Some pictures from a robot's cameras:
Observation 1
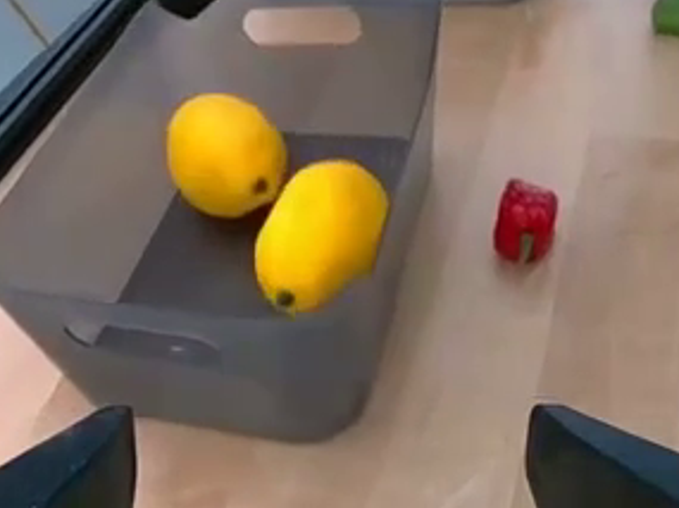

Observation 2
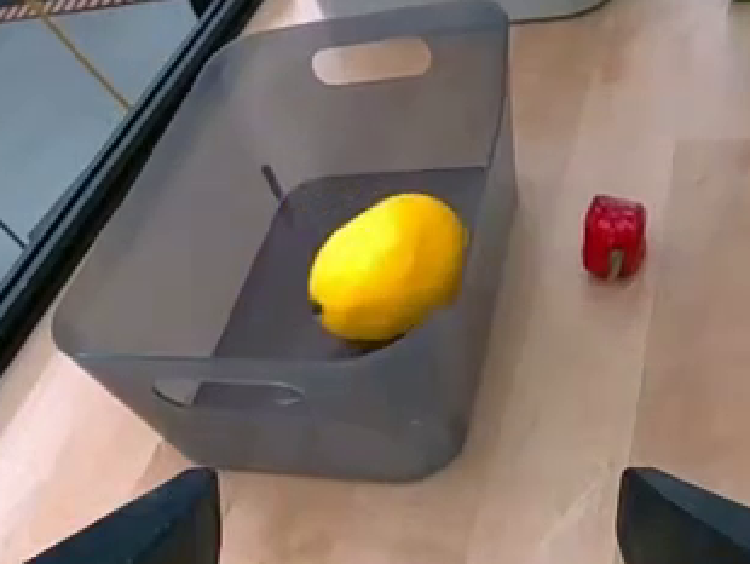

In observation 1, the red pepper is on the right.
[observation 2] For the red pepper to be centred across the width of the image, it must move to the left.
